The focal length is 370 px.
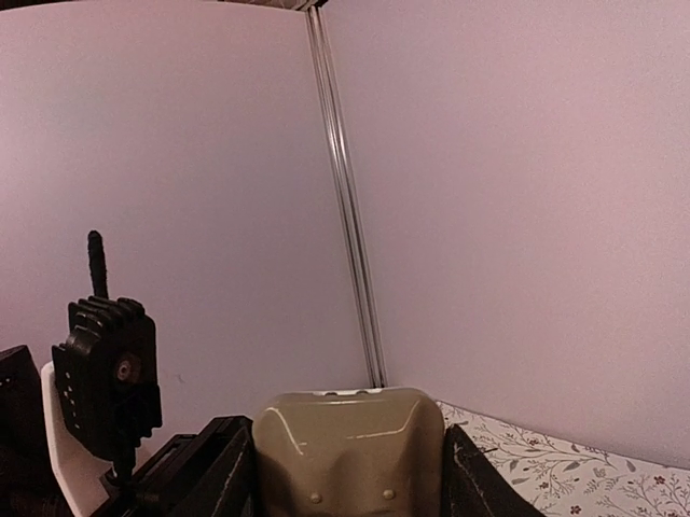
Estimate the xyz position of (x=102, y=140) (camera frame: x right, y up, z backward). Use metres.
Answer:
(-0.414, 0.197, -0.510)

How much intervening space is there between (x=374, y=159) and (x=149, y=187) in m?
0.44

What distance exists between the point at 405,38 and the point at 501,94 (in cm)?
23.1

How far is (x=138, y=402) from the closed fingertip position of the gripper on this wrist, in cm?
7.6

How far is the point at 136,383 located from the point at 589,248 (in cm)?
54.3

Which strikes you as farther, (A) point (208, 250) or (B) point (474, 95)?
(A) point (208, 250)

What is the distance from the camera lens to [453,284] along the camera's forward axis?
0.66m

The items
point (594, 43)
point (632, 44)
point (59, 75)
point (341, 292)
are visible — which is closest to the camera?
point (632, 44)

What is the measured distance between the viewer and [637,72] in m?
0.33

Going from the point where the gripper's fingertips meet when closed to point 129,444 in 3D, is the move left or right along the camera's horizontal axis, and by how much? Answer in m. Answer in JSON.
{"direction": "left", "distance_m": 0.078}

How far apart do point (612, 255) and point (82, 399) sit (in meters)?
0.56

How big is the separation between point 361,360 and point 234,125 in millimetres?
598

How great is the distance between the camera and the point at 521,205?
0.52 m

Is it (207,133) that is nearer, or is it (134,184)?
(134,184)

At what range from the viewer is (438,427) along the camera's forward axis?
85mm

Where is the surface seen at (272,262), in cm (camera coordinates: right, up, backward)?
(-14.6, -1.2, -71.6)

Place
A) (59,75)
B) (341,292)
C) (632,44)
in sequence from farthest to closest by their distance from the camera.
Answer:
(341,292) → (59,75) → (632,44)

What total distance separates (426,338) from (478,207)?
0.991 ft

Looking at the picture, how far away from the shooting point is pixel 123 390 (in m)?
0.10

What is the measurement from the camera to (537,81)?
1.471 ft

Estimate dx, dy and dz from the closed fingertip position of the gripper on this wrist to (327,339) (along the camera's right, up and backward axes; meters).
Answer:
(-0.044, -0.133, -0.704)

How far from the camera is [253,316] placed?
0.69 metres

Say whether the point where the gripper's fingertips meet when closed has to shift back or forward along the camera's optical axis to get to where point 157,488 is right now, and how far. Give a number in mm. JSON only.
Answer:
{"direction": "forward", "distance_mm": 20}

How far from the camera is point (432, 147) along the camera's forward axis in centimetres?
62.8

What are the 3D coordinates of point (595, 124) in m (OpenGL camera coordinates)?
(0.340, 0.179, -0.400)

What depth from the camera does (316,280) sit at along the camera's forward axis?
2.561ft

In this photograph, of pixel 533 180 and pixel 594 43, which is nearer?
pixel 594 43
